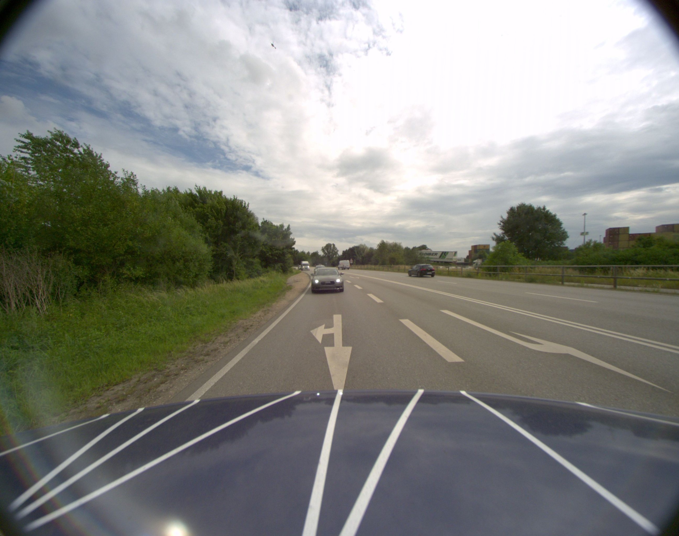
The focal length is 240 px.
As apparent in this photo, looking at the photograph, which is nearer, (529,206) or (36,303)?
(36,303)

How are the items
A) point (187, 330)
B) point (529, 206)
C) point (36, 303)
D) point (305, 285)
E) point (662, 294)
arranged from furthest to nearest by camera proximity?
1. point (529, 206)
2. point (305, 285)
3. point (662, 294)
4. point (36, 303)
5. point (187, 330)

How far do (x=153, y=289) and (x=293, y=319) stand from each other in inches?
319

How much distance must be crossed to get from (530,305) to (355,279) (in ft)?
57.5

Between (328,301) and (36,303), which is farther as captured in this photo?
(328,301)

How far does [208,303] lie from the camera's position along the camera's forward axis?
913cm

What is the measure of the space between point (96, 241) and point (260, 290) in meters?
7.91

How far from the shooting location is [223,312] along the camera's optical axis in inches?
352

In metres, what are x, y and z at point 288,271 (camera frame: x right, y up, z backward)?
(-10.04, -0.21, -45.30)

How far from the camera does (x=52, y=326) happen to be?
5.06 meters

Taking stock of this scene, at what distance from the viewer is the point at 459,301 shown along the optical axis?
32.7 feet

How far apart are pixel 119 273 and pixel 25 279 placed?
185 inches

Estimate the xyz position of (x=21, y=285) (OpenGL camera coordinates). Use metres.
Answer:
(-7.39, -0.35, -5.52)

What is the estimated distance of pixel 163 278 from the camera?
11.9m

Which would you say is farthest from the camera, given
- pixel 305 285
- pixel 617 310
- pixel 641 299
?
pixel 305 285

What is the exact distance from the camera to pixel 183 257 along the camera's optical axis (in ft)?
46.9

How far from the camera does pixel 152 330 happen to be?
234 inches

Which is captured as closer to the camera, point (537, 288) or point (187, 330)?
point (187, 330)

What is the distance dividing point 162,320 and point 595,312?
41.5 ft

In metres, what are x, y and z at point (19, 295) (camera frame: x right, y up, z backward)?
(-7.64, -0.60, -5.68)

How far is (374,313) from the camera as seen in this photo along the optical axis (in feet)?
26.3

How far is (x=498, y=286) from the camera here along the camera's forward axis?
15.4 meters

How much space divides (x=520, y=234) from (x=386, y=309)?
155 ft
